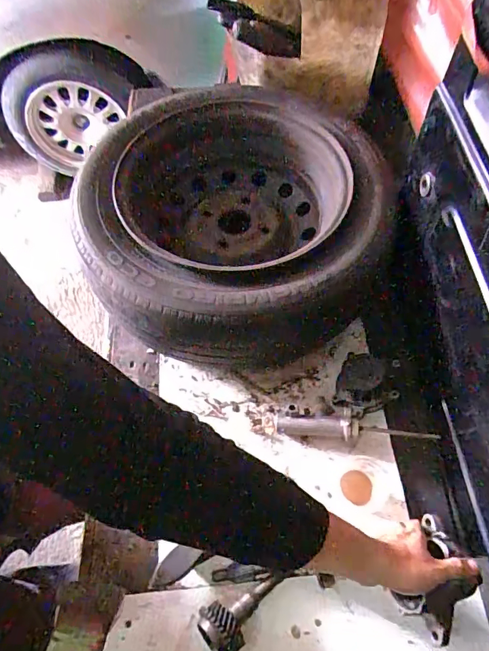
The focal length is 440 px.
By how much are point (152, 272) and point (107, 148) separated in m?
1.38

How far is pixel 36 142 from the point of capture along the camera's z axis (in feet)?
6.05

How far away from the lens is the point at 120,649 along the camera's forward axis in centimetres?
55.4

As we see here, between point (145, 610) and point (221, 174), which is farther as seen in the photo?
point (221, 174)

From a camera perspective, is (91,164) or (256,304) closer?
(256,304)

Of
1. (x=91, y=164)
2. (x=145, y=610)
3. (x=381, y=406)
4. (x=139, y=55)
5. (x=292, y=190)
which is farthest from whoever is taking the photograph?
(x=91, y=164)

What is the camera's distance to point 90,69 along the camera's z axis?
1.57 meters

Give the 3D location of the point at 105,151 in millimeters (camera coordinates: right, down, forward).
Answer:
(-562, -706, 1789)

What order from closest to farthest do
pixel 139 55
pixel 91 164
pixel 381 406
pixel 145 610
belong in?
1. pixel 145 610
2. pixel 381 406
3. pixel 139 55
4. pixel 91 164

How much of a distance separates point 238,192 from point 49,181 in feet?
4.65

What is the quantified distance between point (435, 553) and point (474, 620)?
0.624 ft

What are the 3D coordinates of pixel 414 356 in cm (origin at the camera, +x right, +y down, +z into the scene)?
(25.9, 4.8, 66.1)

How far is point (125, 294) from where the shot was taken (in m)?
0.62

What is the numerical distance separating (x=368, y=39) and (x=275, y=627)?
987 mm

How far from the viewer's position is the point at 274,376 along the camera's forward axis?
71.2 cm

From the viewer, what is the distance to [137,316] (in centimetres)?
63.8

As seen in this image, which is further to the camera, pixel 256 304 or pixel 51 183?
pixel 51 183

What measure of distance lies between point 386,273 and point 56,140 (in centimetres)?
169.6

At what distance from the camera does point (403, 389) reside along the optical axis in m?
0.67

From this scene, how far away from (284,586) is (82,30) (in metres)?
1.70

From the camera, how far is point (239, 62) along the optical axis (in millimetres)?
989

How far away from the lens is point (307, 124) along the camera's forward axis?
78.1 cm

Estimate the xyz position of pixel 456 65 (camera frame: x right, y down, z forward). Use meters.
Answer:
(0.264, -0.323, 0.550)
